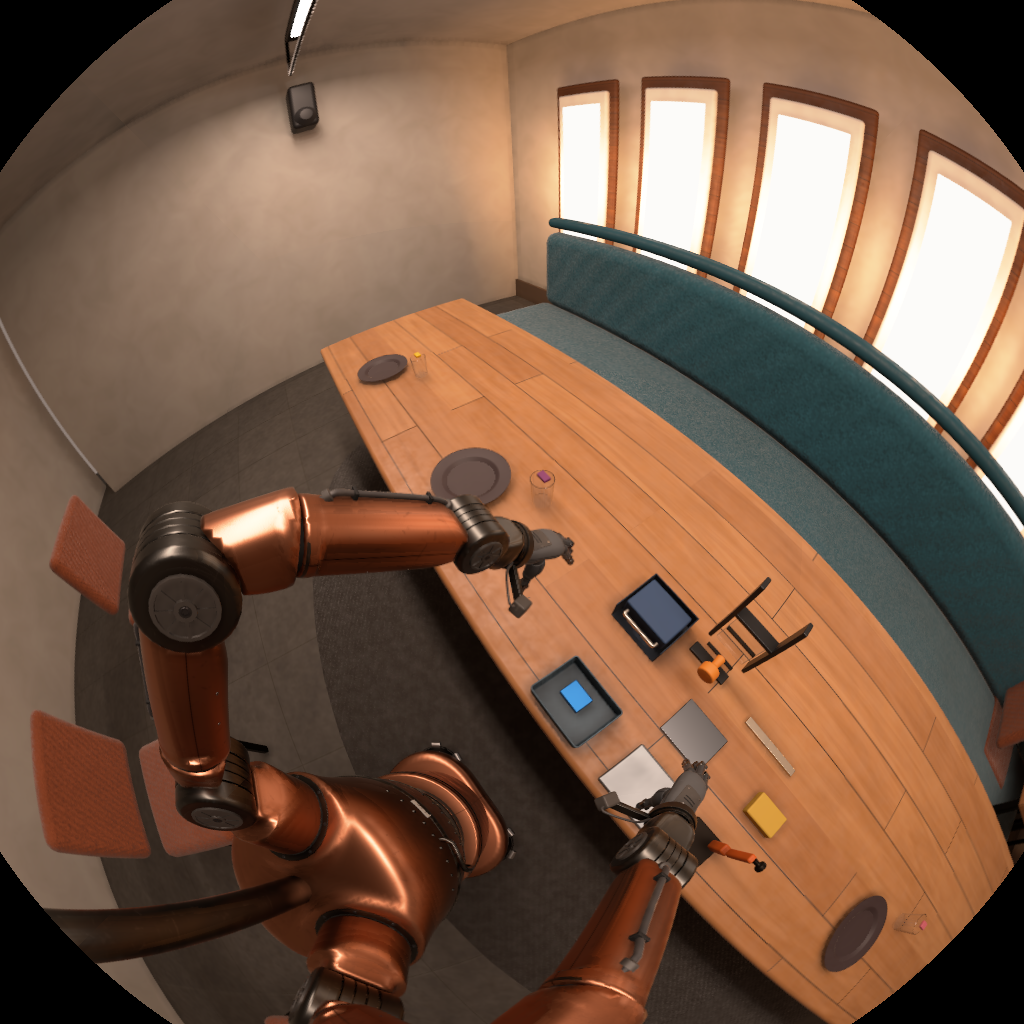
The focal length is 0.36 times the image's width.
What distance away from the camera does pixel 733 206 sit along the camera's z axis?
1.483m

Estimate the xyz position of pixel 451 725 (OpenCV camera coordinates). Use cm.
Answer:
(-24.7, 87.1, 132.7)

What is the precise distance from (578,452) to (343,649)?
1355mm

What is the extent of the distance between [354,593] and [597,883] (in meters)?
1.720

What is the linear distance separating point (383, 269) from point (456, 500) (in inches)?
145.27

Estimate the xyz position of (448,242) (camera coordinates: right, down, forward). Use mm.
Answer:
(-658, -2794, 3099)

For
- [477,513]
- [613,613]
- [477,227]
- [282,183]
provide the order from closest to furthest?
[477,513], [613,613], [282,183], [477,227]

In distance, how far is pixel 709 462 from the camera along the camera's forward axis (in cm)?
110.3

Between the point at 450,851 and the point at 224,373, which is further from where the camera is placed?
the point at 224,373

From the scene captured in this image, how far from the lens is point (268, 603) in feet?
5.498

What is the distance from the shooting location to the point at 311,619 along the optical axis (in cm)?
162.6

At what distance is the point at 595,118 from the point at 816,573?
10.524ft

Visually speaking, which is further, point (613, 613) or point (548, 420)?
point (548, 420)

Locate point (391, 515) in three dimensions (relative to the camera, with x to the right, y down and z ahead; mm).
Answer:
(-105, 3, 312)

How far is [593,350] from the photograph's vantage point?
6.828 feet

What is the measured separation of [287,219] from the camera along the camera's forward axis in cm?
207.3

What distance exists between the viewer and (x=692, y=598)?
2.709 feet

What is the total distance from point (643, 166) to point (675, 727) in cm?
306.3

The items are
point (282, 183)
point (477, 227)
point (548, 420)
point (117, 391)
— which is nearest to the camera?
point (548, 420)

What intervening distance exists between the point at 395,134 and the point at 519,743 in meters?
4.494

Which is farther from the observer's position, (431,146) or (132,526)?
(431,146)

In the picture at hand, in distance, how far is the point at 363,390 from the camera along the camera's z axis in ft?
4.752

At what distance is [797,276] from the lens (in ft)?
4.369
